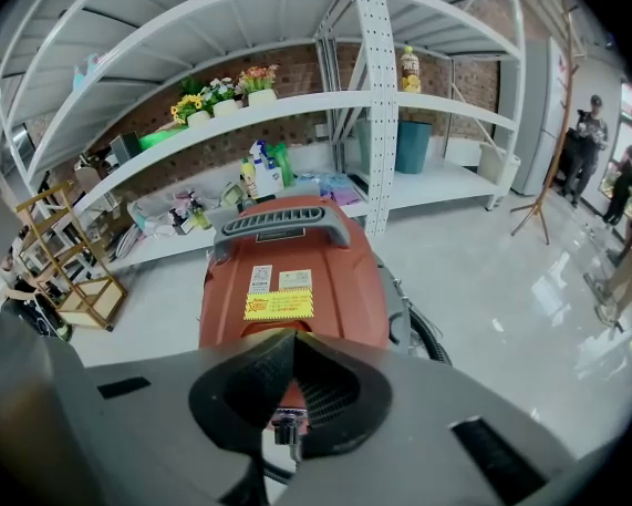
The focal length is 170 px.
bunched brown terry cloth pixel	no bunched brown terry cloth in this image
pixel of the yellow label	(279, 303)
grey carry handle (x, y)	(277, 223)
